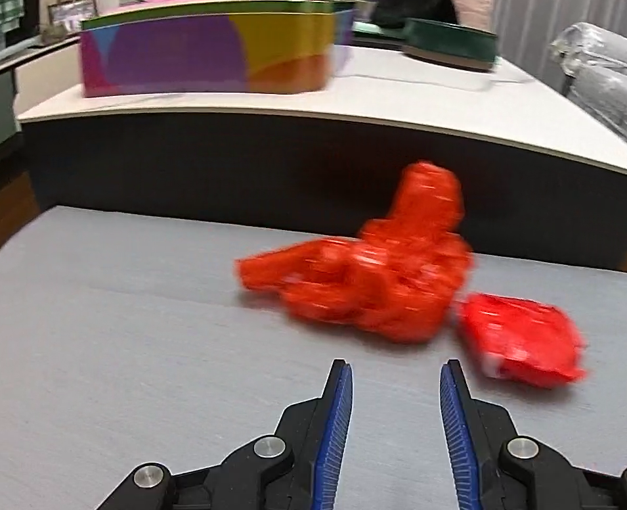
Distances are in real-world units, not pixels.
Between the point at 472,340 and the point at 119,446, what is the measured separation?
0.20 metres

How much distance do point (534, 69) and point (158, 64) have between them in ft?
6.88

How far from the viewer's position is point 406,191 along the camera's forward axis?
0.730ft

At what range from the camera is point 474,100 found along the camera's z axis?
0.34 m

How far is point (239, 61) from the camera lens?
0.29 meters

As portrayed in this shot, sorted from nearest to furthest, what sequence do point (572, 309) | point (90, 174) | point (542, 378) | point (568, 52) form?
1. point (542, 378)
2. point (572, 309)
3. point (90, 174)
4. point (568, 52)

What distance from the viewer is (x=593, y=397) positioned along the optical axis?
0.19 metres

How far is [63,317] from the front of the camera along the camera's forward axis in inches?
9.47

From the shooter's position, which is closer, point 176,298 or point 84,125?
point 176,298

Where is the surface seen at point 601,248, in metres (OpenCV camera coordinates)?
(0.243, -0.008, 0.281)

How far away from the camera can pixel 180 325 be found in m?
0.24

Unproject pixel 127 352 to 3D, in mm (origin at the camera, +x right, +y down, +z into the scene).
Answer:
(-115, 56, 222)

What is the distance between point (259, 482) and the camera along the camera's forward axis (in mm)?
68

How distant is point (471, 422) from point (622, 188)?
28.0 centimetres

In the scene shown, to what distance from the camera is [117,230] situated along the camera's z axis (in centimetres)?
31.9

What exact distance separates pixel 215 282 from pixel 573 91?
5.313ft

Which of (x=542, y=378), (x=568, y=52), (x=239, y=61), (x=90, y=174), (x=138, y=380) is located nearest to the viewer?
(x=542, y=378)

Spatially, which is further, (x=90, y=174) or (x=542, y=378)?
(x=90, y=174)

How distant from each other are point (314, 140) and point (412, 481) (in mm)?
221

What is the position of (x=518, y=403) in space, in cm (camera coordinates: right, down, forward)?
(11.2, 8.4, 19.5)

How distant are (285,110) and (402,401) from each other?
20.1cm

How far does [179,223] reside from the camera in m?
0.33

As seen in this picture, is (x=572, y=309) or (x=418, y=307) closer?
(x=418, y=307)
